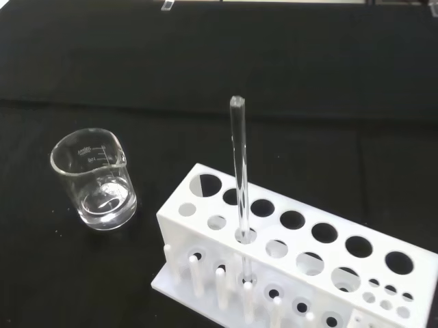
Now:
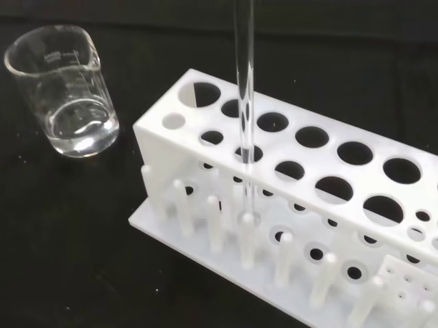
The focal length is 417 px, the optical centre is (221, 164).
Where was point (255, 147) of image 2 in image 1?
[250, 229]
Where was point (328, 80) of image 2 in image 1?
[306, 154]
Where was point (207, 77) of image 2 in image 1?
[210, 170]
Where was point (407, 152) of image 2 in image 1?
[363, 231]
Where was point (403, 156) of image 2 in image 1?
[360, 234]
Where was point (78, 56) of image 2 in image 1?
[104, 149]
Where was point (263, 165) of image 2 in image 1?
[256, 245]
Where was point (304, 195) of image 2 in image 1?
[288, 268]
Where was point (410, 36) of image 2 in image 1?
[372, 113]
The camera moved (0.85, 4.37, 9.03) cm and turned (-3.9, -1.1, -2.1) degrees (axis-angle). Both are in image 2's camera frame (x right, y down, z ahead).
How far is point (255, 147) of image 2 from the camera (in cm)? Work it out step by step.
Match in image 1: (250, 229)
Lens distortion: small
Corrected for the turn = (250, 229) rotated by (3.9, 1.1, 2.1) degrees = (256, 201)
Disparity in y = 201 - 147 = 54 px
Pixels from centre = 201 - 164 = 37 px
Depth = (focal length × move down - pixels from centre × move ahead) / disparity = (417 × 4.37 - 37 × 9.03) / 54 = (1822.29 - 334.11) / 54 = 1488.18 / 54 = 27.6 cm
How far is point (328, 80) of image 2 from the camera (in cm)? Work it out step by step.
Match in image 1: (306, 154)
Lens distortion: small
Corrected for the turn = (306, 154) rotated by (3.9, 1.1, 2.1) degrees = (316, 129)
Disparity in y = 129 - 80 = 49 px
Pixels from centre = 129 - 164 = -35 px
Depth = (focal length × move down - pixels from centre × move ahead) / disparity = (417 × 4.37 - (-35) × 9.03) / 49 = (1822.29 - (-316.05)) / 49 = 2138.34 / 49 = 43.6 cm
